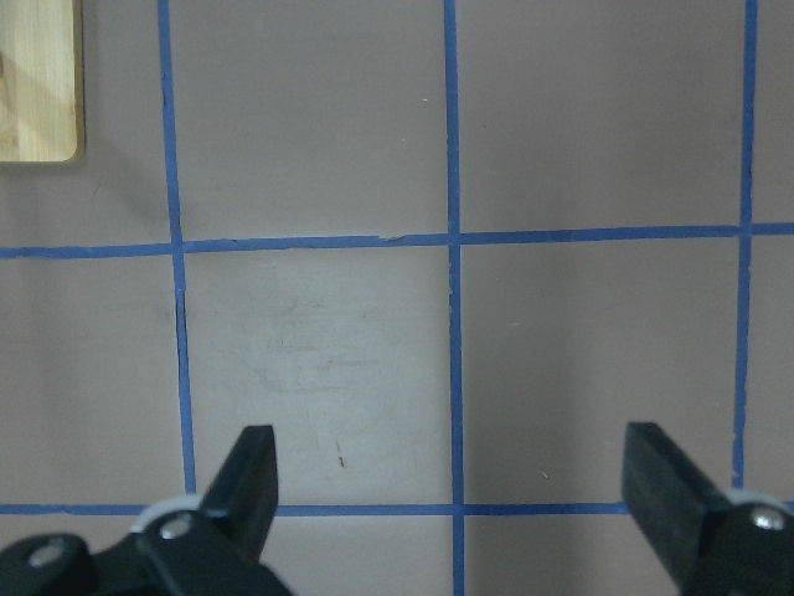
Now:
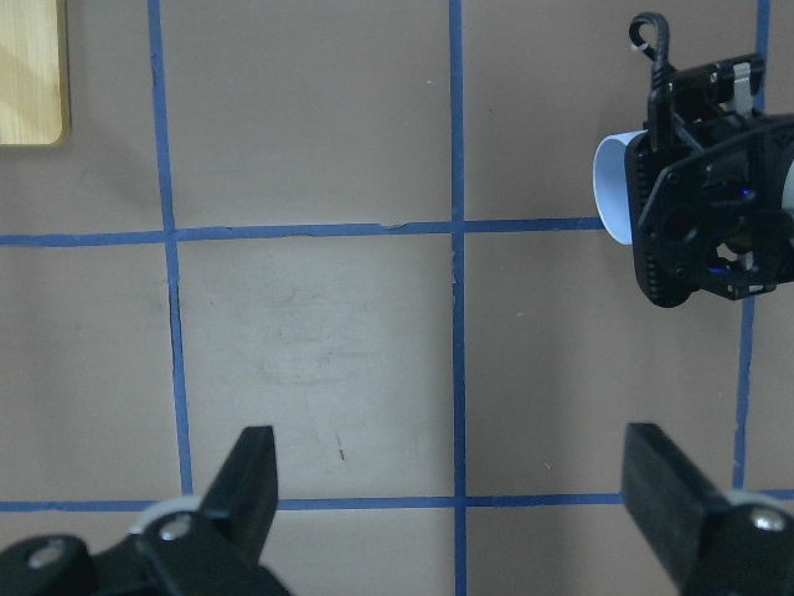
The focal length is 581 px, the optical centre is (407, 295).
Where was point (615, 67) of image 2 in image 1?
[607, 83]
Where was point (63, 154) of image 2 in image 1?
[77, 171]
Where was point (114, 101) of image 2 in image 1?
[126, 120]
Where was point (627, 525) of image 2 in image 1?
[625, 536]
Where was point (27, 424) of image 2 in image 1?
[39, 429]
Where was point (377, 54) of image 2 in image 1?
[376, 73]
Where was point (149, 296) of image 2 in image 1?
[157, 306]
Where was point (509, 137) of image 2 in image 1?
[503, 151]
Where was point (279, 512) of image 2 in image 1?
[280, 517]
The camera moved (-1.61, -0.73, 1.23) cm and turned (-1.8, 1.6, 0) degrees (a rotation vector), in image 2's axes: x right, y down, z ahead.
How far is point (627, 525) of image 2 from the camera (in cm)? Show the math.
Match in image 1: (625, 536)
Lens distortion: small
Corrected for the turn = (625, 536) rotated by (1.8, -1.6, 0) degrees = (604, 513)
Parallax in x = 604 − 627 = -23 px
Pixels from centre = 604 − 407 = 197 px
Depth = (focal length × move right − pixels from centre × move ahead) ÷ parallax = (581 × (-1.61) − 197 × 1.23) ÷ (-23) = (-935.41 − 242.31) ÷ (-23) = -1177.72 ÷ (-23) = 51.2 cm
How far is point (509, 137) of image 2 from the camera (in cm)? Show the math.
Match in image 1: (503, 151)
Lens distortion: small
Corrected for the turn = (503, 151) rotated by (1.8, -1.6, 0) degrees = (487, 132)
Parallax in x = 487 − 509 = -22 px
Pixels from centre = 487 − 407 = 80 px
Depth = (focal length × move right − pixels from centre × move ahead) ÷ parallax = (581 × (-1.61) − 80 × 1.23) ÷ (-22) = (-935.41 − 98.4) ÷ (-22) = -1033.81 ÷ (-22) = 47.0 cm
